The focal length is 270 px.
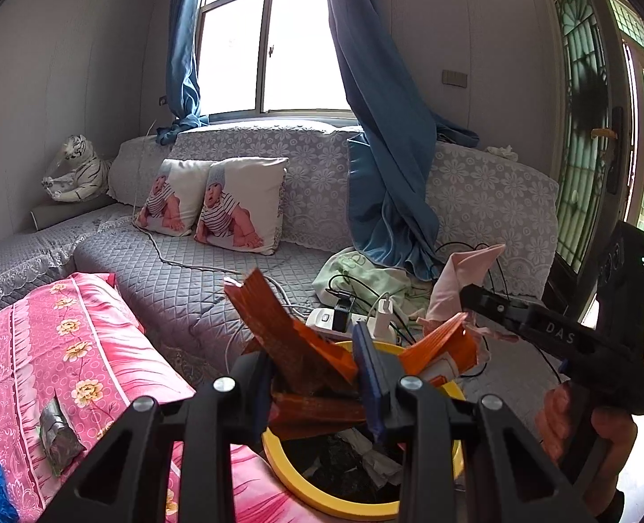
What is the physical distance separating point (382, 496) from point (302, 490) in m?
0.249

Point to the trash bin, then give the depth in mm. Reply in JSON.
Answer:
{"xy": [330, 499], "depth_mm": 197}

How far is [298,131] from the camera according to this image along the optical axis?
3.631 ft

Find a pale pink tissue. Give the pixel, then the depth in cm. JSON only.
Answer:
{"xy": [463, 274], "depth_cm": 20.8}

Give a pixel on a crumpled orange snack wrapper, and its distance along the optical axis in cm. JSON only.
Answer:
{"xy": [290, 341], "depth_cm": 9.4}

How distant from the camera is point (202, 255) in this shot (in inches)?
36.65

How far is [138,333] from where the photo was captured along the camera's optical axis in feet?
1.317

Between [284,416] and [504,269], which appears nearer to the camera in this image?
[284,416]

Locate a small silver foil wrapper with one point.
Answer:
[58, 430]

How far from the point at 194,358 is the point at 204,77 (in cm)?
205.6

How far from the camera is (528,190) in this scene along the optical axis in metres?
0.770

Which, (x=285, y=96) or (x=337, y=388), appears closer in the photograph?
(x=337, y=388)

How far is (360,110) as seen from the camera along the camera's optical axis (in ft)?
2.857

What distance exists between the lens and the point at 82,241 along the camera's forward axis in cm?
95.2

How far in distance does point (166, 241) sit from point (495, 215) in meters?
1.284

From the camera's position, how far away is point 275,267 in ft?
2.984

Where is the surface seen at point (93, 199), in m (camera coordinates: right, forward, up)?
(-1.714, 1.489, 0.480)

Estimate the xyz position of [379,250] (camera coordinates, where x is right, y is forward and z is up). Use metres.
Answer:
(0.168, 0.788, 0.031)

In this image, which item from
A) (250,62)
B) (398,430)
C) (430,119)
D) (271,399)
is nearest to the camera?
(398,430)

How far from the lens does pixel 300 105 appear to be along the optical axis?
151.7 centimetres

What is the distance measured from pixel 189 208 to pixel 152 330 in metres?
0.669

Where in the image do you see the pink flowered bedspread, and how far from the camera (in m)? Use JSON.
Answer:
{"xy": [94, 363], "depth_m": 0.263}
